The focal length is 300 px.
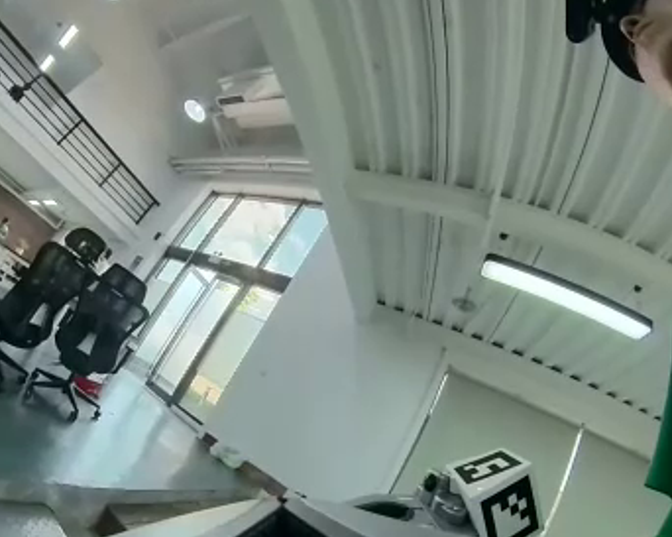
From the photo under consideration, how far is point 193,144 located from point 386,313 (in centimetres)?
651.6

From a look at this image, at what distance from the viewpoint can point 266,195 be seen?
250.38 inches

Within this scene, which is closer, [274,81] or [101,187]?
[274,81]

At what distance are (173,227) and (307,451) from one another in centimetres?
552.4

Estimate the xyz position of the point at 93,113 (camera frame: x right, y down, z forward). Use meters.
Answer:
(-4.697, -3.593, 4.966)

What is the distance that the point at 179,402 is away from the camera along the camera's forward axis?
12.740ft

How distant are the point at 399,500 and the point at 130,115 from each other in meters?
7.976

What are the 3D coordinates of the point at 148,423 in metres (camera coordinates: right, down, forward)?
(-1.953, 1.541, 2.412)

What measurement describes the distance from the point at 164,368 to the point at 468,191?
194.83 inches

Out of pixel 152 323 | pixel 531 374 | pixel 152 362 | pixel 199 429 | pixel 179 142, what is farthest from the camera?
pixel 179 142

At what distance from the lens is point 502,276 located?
1.908m

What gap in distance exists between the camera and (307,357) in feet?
11.816

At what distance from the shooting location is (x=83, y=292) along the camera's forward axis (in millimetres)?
1609

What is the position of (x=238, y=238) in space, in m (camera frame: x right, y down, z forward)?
(-1.873, -0.632, 5.779)

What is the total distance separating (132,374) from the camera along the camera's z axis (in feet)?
13.987

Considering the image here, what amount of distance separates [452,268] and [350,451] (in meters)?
2.134

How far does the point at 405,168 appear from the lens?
6.900ft

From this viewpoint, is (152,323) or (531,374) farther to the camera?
(152,323)

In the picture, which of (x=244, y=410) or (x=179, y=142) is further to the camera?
(x=179, y=142)

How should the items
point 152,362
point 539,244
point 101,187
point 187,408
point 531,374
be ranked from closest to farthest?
point 539,244 < point 531,374 < point 187,408 < point 152,362 < point 101,187

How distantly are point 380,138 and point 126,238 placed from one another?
645.8cm

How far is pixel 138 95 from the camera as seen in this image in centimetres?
568.1

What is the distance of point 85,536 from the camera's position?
762 millimetres
